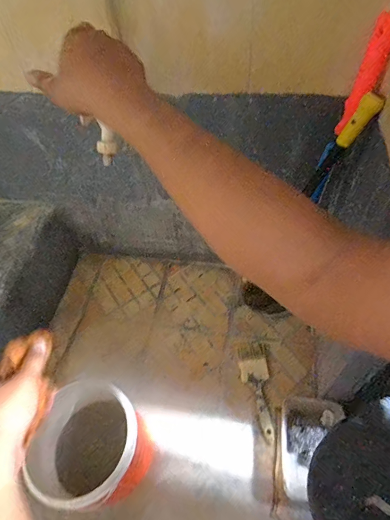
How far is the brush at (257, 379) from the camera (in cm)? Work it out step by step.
Edges: (252, 343), (269, 445)
Actual size across the line of sight ≈ 23.0 cm
Size in pixels = sqrt((269 - 252)^2 + (445 - 343)^2) = 103 px
Focal length ≈ 330 px
Distance from the camera = focal length * actual size / size in pixels = 330 * 23.0 / 103 = 73.7 cm
